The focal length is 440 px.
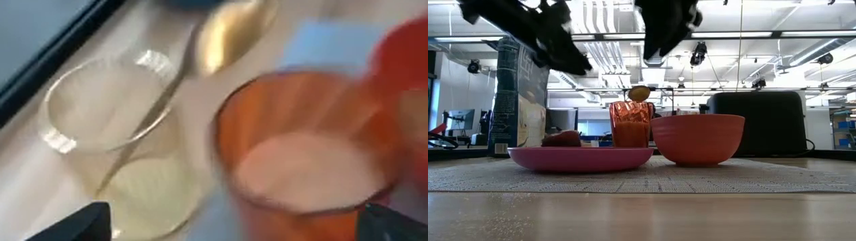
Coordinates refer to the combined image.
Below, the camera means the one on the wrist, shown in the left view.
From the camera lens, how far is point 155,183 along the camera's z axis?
260mm

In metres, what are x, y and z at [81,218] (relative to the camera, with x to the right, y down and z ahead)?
(-0.029, 0.021, 0.092)

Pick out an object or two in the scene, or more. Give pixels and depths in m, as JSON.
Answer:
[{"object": "orange cup", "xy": [309, 172], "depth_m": 0.236}]

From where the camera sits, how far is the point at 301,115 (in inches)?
9.98

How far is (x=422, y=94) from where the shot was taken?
33.4cm

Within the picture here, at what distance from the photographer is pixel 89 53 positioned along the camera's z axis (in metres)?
0.459

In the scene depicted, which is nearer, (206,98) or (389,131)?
(389,131)

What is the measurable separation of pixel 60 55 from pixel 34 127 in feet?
0.313

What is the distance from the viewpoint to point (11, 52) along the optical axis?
74.42 inches

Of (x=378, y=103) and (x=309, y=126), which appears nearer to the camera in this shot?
(x=378, y=103)

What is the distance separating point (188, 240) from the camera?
0.298m

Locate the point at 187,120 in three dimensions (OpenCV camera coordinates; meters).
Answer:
(-0.023, 0.001, 0.376)

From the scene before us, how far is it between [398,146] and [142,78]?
0.531 ft

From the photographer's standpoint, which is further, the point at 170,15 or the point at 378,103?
the point at 170,15

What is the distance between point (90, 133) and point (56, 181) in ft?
0.290

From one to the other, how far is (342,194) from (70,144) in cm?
14.7

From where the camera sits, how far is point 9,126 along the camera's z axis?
397 millimetres

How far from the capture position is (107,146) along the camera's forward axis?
0.232 metres
